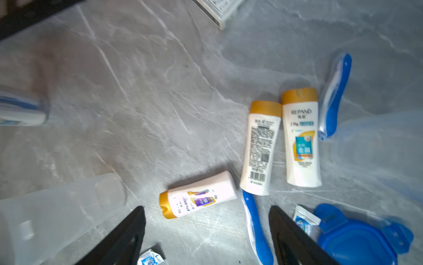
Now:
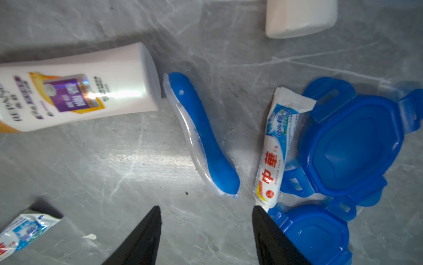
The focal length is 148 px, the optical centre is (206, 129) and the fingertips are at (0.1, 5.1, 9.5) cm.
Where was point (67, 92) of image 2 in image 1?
[201, 197]
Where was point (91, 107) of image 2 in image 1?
[209, 202]
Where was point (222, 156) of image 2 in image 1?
[264, 239]
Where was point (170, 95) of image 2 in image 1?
[242, 199]
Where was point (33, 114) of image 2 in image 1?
[186, 209]
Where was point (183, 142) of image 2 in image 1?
[240, 226]
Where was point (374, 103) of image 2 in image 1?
[362, 228]
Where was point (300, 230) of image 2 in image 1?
out of view
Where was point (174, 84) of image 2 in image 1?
[242, 196]
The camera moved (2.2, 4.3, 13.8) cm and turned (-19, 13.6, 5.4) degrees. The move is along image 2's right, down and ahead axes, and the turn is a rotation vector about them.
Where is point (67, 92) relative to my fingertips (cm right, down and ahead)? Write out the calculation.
Same point in image 1: (201, 197)
Lens distortion: small
Corrected for the turn = (201, 197) rotated by (19, -13.6, -5.4) degrees = (171, 147)
Disparity in x = 171 - 67 = 104 px
Pixels from centre = 171 - 206 = -35 px
Depth = (focal length * move right - pixels from centre * move ahead) / disparity = (148 * 2.2 - (-35) * 13.8) / 104 = (325.6 - (-483)) / 104 = 808.6 / 104 = 7.8 cm
Right of the camera = (x - centre x) * depth / focal length = (67 - 206) * 7.8 / 148 = -7.3 cm
Down from the camera = (y - centre y) * depth / focal length = (92 - 129) * 7.8 / 148 = -1.9 cm
From the fingertips = (right, down, depth) - fingertips = (-7.3, -1.9, 7.8) - (0.1, 5.1, 9.5) = (-7.4, -7.0, -1.7) cm
If I closed now, would that point be between the fingertips? no
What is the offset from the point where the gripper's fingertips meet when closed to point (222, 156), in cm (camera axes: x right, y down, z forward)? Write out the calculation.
Same point in image 1: (264, 239)
Lens distortion: small, but non-square pixels can throw off triangulation
Depth: about 12.1 cm
Right of the camera: about 1.2 cm
Down from the camera: about 2.0 cm
From the fingertips = (right, down, depth) - fingertips = (1.2, 2.0, 12.1) - (0.1, 5.1, 9.5) = (1.1, -3.1, 2.6) cm
If I closed now, would that point be between the fingertips? no
